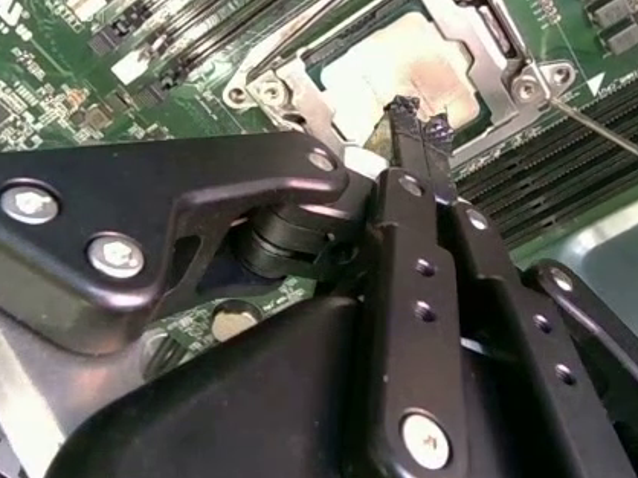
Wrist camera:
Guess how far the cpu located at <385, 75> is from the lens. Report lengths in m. 0.188 m
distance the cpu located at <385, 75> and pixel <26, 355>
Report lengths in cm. 14.5 cm
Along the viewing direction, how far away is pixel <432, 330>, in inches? 3.2 in
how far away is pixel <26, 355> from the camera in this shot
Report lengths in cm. 7.0 cm
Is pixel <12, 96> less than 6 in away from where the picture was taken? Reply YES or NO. NO
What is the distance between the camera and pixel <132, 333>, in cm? 7.3 cm
